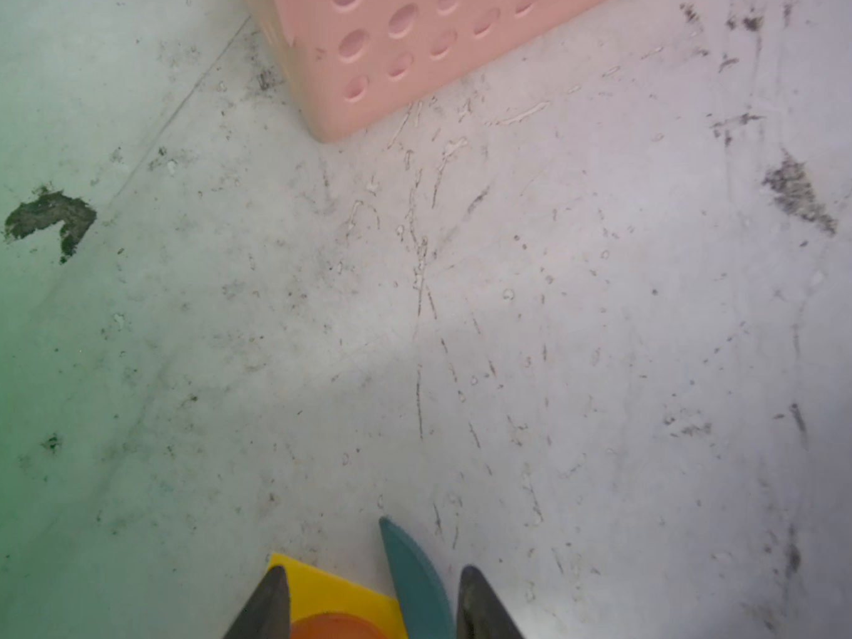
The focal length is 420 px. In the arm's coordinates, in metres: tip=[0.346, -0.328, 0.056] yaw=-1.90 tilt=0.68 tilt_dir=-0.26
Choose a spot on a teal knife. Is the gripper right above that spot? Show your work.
Teal knife: pixel (415, 578)
Where the gripper would land: (379, 558)
Error right in the picture ≈ 0.010 m
Error up in the picture ≈ -0.005 m
Picture right, in the arm's axes = (cos(yaw), sin(yaw)) = (cos(-1.90), sin(-1.90)) = (-0.323, -0.946)
Picture up, in the arm's axes = (-sin(yaw), cos(yaw)) = (0.946, -0.323)
Move = error right · picture right + error up · picture up = 0.010 · (-0.323, -0.946) + (-0.005) · (0.946, -0.323) = (-0.008, -0.008) m
Target = tip + move = (0.346, -0.328) + (-0.008, -0.008) = (0.338, -0.336) m
Distance to move = √((-0.008)² + (-0.008)²) = 0.011 m
Lined up (within 0.02 m)? 0.011 < 0.02, so yes
